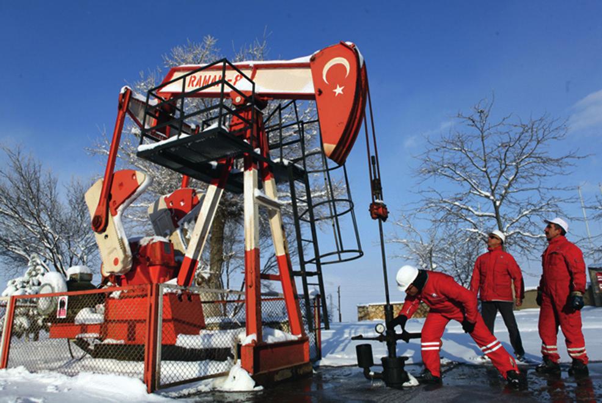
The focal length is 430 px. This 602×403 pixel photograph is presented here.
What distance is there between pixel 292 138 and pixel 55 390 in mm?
14084

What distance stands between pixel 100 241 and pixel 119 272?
2.01 ft

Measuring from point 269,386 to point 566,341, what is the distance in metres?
3.92

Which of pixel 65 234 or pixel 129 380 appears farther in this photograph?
pixel 65 234

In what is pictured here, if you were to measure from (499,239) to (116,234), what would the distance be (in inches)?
244

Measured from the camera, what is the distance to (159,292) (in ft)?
16.8

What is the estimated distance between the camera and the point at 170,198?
8.52 meters

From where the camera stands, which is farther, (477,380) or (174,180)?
(174,180)

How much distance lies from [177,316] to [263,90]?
12.5 feet

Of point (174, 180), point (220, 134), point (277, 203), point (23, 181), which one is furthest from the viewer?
point (23, 181)

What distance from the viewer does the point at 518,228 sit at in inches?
679

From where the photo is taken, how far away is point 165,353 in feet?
21.6

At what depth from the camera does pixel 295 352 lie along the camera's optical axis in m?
6.50

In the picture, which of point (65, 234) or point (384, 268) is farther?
point (65, 234)

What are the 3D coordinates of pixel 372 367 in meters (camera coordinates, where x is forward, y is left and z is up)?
(6.99, -1.14, -2.68)

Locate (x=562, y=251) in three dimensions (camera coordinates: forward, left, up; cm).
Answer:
(593, -357, -68)

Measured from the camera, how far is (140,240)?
24.9 feet

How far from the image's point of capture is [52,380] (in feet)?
18.4

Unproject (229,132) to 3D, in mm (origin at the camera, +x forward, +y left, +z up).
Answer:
(6254, 1024, 997)

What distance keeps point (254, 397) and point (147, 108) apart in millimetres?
4783

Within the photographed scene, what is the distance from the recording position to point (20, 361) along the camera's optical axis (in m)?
7.48

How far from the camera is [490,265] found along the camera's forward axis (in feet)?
22.7

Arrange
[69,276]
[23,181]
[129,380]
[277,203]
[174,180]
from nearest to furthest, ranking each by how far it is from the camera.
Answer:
[129,380] < [277,203] < [69,276] < [174,180] < [23,181]
